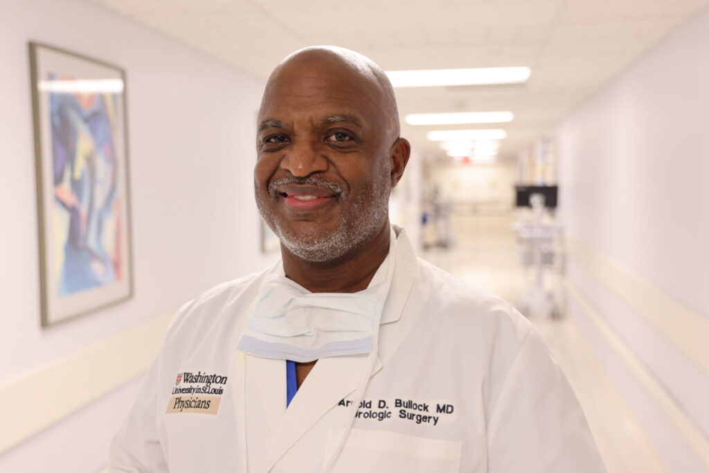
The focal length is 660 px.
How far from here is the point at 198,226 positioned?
4.29 m

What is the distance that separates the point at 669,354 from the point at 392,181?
3082 mm

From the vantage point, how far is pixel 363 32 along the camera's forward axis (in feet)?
12.1

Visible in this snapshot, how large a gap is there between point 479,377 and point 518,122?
343 inches

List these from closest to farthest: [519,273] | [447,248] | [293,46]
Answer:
[293,46] → [519,273] → [447,248]

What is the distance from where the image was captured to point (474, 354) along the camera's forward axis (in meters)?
1.20

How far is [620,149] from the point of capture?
17.1 feet

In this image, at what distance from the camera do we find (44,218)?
271 cm

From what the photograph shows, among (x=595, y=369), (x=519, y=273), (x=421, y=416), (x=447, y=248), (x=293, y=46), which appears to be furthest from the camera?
(x=447, y=248)

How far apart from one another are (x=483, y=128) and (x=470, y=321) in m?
9.38

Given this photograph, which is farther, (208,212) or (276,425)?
(208,212)

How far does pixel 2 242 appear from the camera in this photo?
2.53 metres

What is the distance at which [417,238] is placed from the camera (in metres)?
16.8

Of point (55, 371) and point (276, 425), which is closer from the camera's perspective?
point (276, 425)

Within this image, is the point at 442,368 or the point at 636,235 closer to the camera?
the point at 442,368

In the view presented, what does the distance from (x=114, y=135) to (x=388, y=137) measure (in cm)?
231

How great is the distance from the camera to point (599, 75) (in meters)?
5.32

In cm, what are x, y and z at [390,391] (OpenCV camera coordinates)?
(7, 28, 120)

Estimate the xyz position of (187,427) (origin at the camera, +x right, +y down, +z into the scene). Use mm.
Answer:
(-317, 364, 1263)

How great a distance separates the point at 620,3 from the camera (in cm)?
305

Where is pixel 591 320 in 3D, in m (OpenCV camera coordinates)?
(2.26, 0.80, 6.32)

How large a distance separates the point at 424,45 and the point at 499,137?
846cm

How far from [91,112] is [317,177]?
2.21 metres
